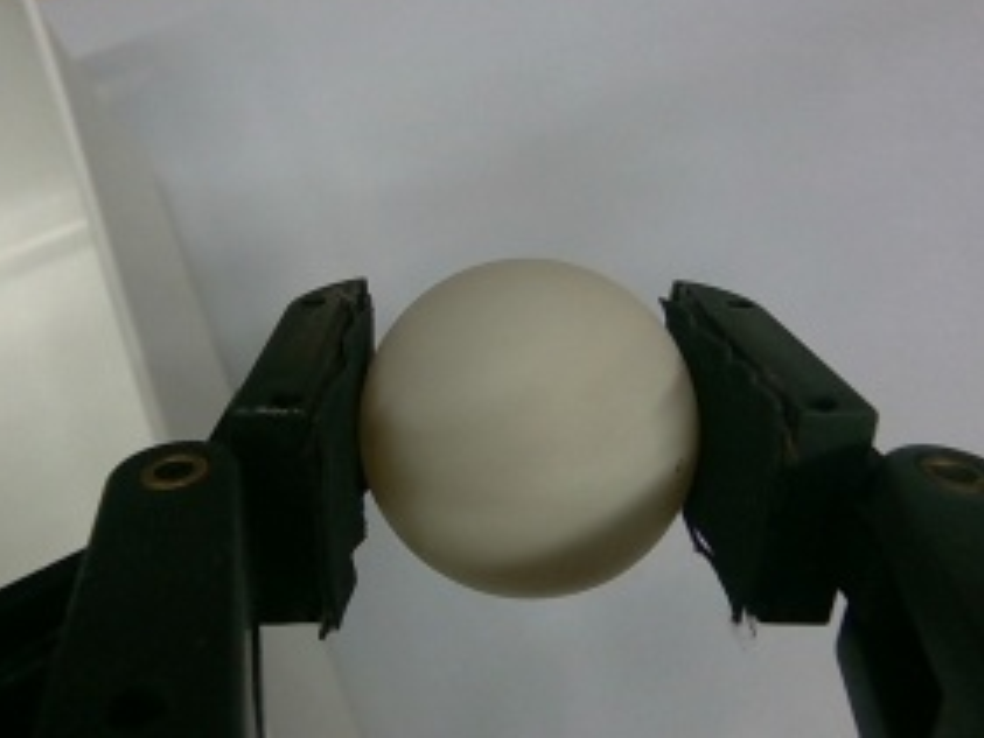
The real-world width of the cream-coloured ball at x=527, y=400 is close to 0.04 m.
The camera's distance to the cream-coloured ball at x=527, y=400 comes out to 0.09 m.
